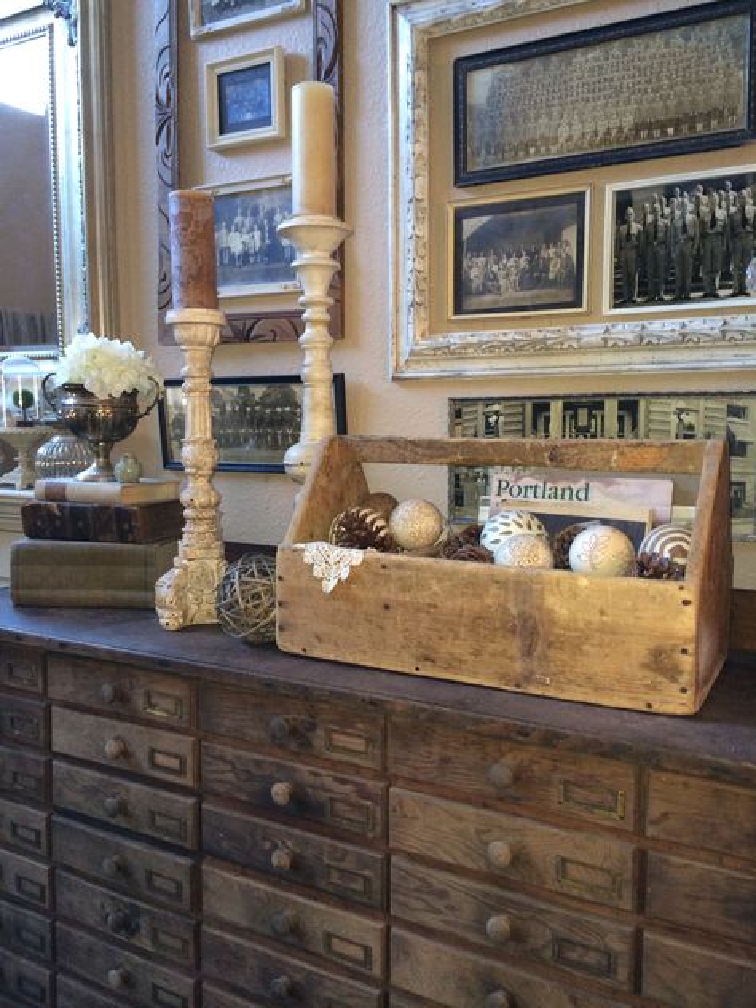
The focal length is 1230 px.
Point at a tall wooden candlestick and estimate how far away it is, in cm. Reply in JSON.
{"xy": [196, 442], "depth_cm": 151.8}
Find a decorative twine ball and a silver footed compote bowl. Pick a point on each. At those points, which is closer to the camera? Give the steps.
Decorative twine ball: at (249, 598), depth ≈ 141.1 cm
Silver footed compote bowl: at (96, 420), depth ≈ 164.5 cm
Compare the depths: 141.1 < 164.5
Answer: decorative twine ball
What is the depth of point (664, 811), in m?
1.175
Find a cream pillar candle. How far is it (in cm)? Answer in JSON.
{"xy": [313, 150], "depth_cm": 149.0}
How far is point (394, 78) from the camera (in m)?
1.621
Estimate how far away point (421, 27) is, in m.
1.593
